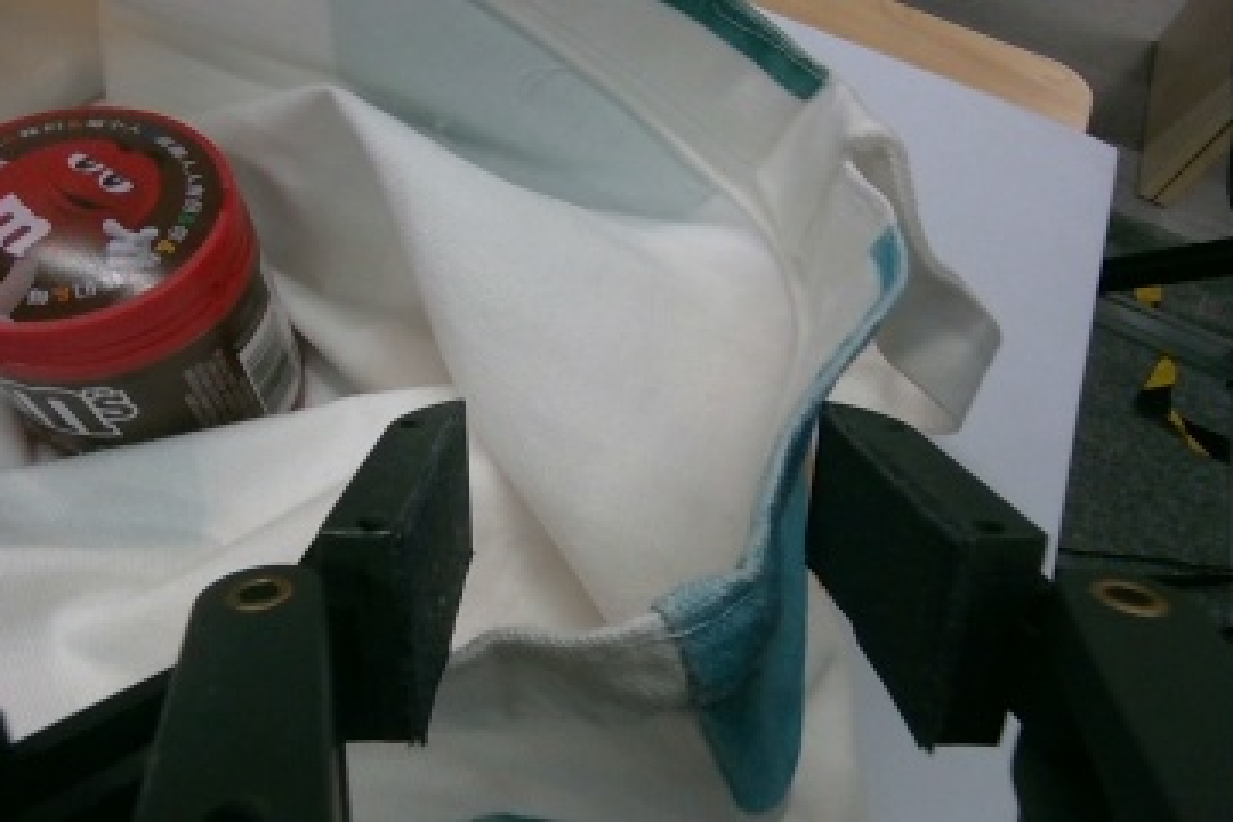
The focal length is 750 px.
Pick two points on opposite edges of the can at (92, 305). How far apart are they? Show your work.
Physical size ≈ 7.3 cm
Edge pixels: (30, 119), (137, 440)
Size in pixels = √((137 − 30)² + (440 − 119)²) = 338 px
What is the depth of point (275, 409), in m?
0.191
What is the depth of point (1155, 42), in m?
1.574
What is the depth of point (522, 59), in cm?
18.3
